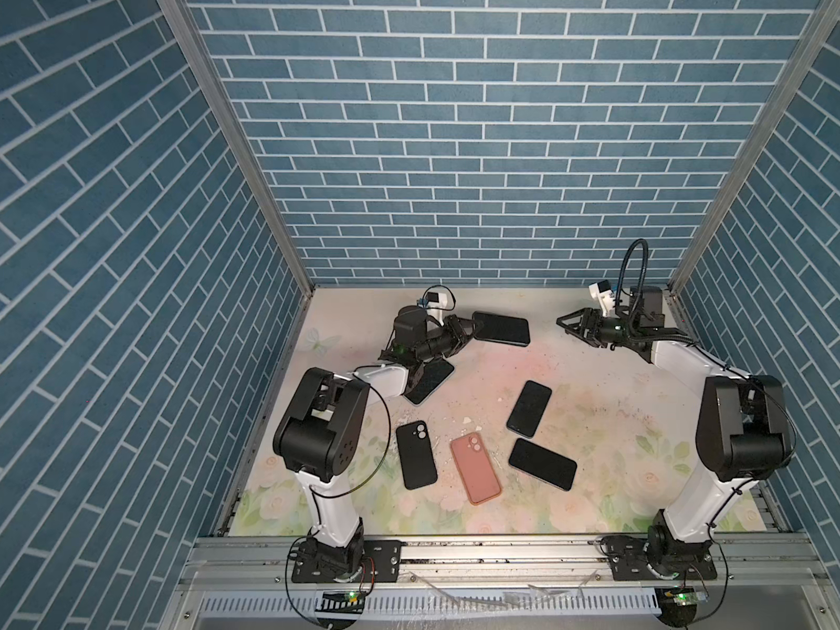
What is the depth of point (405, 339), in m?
0.75
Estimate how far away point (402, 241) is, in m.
1.14
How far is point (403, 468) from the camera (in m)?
0.87
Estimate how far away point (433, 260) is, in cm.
119.0
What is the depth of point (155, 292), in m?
0.68
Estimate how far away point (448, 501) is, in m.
0.83
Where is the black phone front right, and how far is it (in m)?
(553, 468), 0.895 m
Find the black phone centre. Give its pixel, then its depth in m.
(524, 419), 0.942 m
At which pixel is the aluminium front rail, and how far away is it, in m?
(206, 563), 0.760 m
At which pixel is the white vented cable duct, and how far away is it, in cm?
(265, 603), 71.3 cm
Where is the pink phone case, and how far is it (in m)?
(480, 479), 0.857 m
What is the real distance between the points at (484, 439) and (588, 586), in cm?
34.6
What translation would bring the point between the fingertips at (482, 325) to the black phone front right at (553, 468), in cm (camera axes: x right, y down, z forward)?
16.5, 33.2, -1.6
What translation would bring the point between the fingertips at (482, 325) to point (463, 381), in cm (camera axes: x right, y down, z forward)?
-4.9, 15.1, 11.6
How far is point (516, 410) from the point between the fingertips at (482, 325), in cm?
23.3
